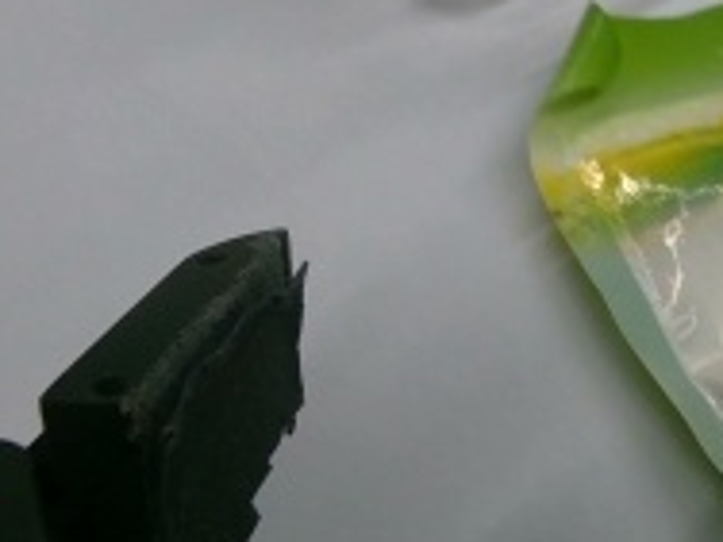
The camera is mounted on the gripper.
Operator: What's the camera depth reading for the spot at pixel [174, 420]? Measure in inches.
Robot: Approximately 2.8 in.
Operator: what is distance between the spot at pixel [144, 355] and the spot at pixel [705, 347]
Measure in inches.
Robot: Approximately 4.2 in.
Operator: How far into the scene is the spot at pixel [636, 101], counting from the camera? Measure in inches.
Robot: Approximately 7.1 in.
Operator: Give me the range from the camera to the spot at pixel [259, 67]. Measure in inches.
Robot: Approximately 8.5 in.
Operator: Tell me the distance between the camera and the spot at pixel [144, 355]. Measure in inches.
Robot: Approximately 2.9 in.
